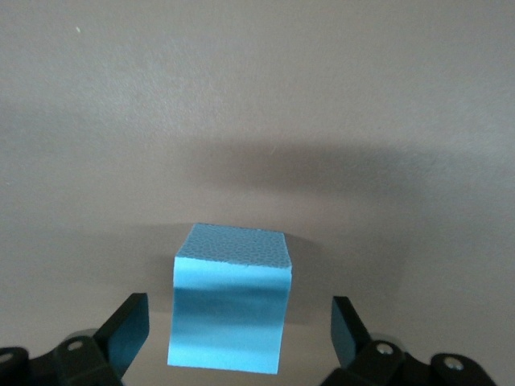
Q1. For the fingers to point straight at the blue block near <231, 271>, how much horizontal and vertical travel is needed?
A1. left: 0.3 centimetres / up: 2.9 centimetres

